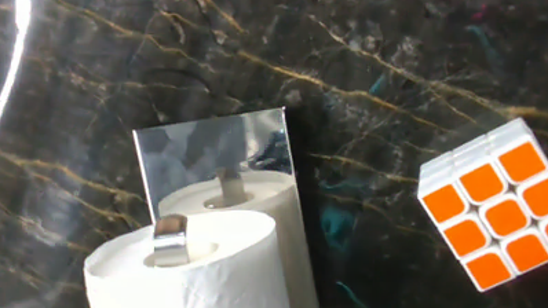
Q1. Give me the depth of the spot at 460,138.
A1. 32.5 centimetres.

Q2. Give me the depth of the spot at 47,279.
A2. 43.1 centimetres.

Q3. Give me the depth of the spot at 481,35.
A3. 31.3 centimetres.

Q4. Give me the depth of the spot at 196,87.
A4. 36.6 centimetres.

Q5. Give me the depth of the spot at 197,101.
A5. 36.7 centimetres.

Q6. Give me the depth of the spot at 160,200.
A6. 38.3 centimetres.

